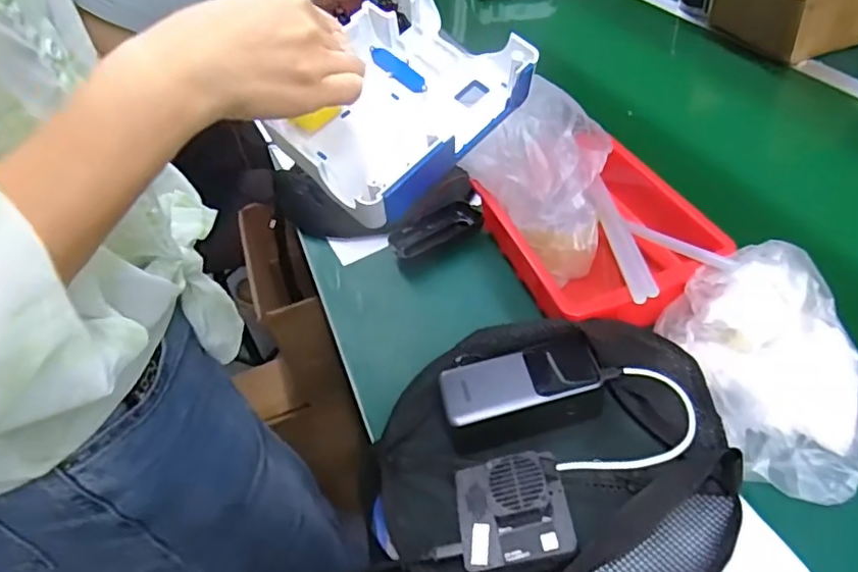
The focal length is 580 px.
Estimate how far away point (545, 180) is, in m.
0.52
